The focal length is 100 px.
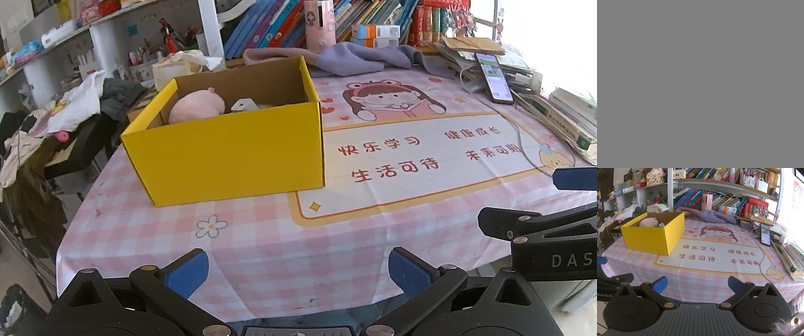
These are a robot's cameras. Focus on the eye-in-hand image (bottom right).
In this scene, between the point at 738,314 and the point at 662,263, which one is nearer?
the point at 738,314

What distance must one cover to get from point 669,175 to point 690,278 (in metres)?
0.76

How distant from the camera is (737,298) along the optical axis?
6.2 centimetres

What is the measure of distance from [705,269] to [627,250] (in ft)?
1.19

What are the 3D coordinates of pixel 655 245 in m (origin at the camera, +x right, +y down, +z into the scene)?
(-0.156, -0.034, 0.333)

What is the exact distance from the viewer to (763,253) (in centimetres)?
40.3

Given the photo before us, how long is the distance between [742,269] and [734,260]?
56 millimetres

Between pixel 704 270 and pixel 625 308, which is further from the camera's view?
pixel 704 270

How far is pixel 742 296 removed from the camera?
2.53 inches

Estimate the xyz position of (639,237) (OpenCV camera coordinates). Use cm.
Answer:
(-22.2, -6.4, 32.1)

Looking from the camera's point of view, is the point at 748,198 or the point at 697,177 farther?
the point at 748,198

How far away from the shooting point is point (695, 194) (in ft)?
2.33

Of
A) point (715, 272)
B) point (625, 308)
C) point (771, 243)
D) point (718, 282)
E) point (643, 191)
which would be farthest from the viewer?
point (643, 191)

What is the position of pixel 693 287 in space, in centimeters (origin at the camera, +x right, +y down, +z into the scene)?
(-1.4, 11.2, 31.2)

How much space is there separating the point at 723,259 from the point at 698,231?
0.25 meters

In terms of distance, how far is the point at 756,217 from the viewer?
0.60m

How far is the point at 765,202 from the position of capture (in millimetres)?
630

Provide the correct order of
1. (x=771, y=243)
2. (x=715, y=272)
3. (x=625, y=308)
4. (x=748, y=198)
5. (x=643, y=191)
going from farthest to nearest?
(x=643, y=191) → (x=748, y=198) → (x=771, y=243) → (x=715, y=272) → (x=625, y=308)

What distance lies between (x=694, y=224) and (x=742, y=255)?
36.7cm

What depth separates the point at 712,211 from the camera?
655mm

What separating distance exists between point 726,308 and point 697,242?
1.298 ft

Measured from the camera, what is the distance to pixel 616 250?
1.193ft

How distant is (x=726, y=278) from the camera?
0.29 metres
